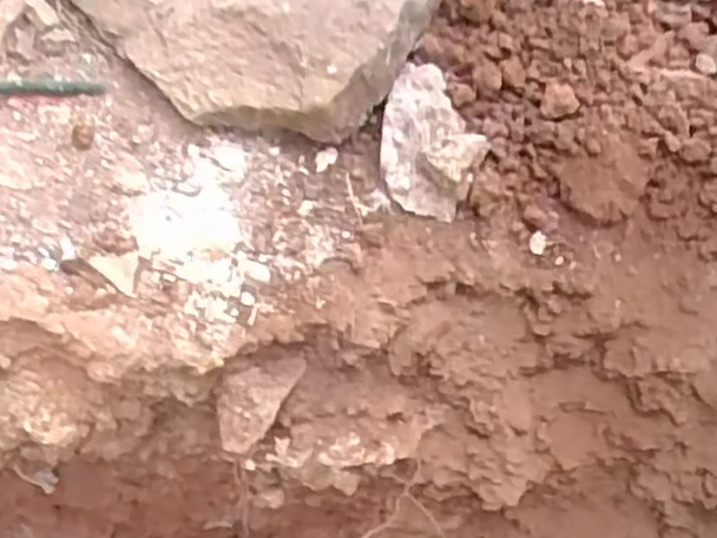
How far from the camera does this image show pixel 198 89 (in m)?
0.442

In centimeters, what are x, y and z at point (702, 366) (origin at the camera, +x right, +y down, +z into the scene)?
(17.9, 5.1, 45.0)

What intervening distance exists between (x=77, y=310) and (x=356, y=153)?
6.51 inches

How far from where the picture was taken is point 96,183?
1.432ft

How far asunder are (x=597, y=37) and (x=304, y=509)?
1.061 feet

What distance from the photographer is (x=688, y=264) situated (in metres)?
0.441

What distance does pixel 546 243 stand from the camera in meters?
0.448

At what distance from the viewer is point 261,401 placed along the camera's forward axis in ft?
1.395

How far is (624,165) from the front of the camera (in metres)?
0.433

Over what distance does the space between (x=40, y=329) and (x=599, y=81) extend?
0.992 feet

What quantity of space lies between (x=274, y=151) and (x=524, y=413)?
20.8 centimetres

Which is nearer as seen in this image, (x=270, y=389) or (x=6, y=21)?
(x=270, y=389)

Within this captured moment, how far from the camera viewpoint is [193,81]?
1.455ft

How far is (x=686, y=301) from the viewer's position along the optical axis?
1.456 ft

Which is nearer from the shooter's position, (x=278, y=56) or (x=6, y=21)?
(x=278, y=56)

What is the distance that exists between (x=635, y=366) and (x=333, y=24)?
9.57 inches

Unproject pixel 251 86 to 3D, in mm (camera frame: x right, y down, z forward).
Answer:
(-55, -93, 437)

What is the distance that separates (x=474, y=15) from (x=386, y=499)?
0.295 meters

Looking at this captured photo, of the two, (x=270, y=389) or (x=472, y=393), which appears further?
(x=472, y=393)

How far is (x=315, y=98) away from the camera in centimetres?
42.4

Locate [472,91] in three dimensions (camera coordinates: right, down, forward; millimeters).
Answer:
(60, -93, 450)
